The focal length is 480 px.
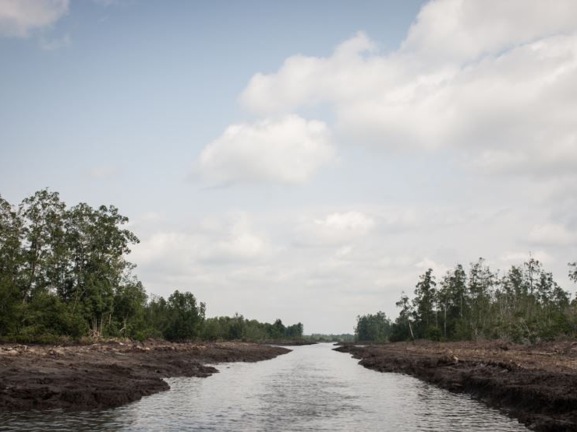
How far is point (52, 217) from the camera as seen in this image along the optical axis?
3015 inches

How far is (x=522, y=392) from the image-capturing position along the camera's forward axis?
25.4 meters

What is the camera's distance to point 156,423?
21585 millimetres

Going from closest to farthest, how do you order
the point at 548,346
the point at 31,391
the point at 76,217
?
the point at 31,391, the point at 548,346, the point at 76,217

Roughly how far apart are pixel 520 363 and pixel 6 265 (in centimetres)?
6278

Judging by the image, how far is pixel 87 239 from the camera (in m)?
82.2

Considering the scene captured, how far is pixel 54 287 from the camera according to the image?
78.3m

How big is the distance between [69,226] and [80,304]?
1345cm

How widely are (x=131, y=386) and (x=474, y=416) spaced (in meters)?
20.5

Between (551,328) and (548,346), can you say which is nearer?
(548,346)

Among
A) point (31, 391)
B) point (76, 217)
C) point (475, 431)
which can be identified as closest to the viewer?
point (475, 431)

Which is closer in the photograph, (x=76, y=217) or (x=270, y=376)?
(x=270, y=376)

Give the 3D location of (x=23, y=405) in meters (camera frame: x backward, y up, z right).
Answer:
(-23.70, -8.86, -12.31)

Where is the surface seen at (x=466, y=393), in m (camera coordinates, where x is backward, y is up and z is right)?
(-33.05, -12.46, 12.51)

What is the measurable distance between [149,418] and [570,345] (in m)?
47.7

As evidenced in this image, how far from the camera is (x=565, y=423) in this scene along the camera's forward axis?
1884 centimetres

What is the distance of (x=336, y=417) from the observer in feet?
78.3

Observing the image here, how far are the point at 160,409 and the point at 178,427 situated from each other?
5256 millimetres

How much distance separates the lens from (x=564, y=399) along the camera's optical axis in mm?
21282

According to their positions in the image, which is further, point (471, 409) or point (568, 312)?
point (568, 312)

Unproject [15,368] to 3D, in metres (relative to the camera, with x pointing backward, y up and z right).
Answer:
(-31.91, -9.61, -17.10)

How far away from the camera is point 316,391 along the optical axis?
3564cm

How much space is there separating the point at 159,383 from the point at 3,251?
43.5m
